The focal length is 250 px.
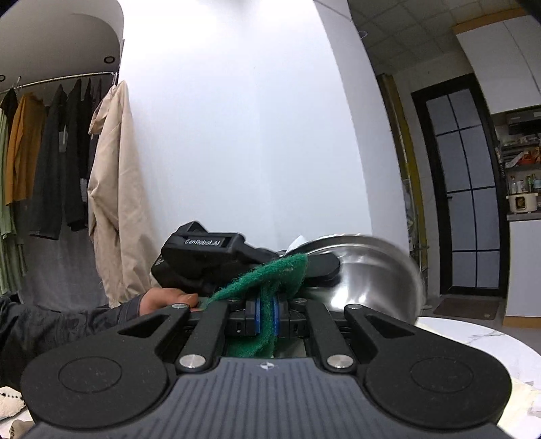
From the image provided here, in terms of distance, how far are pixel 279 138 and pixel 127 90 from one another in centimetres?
58.5

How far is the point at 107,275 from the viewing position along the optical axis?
66.7 cm

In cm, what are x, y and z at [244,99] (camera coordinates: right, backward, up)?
(-10.8, -97.5, 55.4)

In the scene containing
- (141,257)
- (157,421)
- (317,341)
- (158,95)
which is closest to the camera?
(157,421)

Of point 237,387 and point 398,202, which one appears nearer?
point 237,387

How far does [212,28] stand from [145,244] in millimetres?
1063

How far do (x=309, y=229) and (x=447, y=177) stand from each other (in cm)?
182.3

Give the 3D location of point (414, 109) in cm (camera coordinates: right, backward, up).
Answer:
(143.4, -199.0, 118.1)

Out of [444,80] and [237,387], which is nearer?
[237,387]

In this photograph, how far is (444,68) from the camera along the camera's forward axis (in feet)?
5.337

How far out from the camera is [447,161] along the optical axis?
5.936ft

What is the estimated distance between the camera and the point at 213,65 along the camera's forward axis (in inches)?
36.01

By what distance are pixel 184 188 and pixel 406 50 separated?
2498mm

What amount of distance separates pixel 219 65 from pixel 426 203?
2.077m

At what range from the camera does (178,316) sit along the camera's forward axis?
7.8cm

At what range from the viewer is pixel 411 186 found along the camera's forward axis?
2.066 m

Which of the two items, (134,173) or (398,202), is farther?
(398,202)

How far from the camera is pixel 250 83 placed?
989 mm

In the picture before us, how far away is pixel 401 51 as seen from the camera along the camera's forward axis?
178.5cm

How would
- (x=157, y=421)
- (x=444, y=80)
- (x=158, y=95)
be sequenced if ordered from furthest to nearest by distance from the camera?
(x=444, y=80), (x=158, y=95), (x=157, y=421)

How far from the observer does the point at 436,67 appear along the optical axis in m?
1.698

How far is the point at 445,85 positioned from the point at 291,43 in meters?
1.907

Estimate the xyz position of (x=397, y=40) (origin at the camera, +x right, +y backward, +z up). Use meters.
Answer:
(1.217, -1.648, 1.795)
